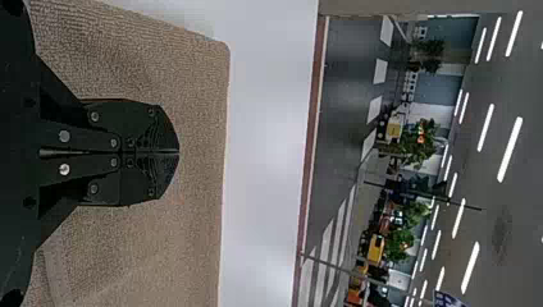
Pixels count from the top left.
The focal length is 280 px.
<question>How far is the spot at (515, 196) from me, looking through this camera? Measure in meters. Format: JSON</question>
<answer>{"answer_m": 4.53}</answer>
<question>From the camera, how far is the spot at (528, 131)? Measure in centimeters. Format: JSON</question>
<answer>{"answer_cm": 459}</answer>
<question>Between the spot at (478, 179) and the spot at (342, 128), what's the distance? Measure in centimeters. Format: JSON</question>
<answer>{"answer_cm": 472}</answer>
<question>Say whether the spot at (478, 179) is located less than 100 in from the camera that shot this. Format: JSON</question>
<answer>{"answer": false}</answer>
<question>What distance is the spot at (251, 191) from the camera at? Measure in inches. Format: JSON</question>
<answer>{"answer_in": 17}</answer>
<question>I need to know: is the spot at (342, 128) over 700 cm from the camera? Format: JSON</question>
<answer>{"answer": false}</answer>
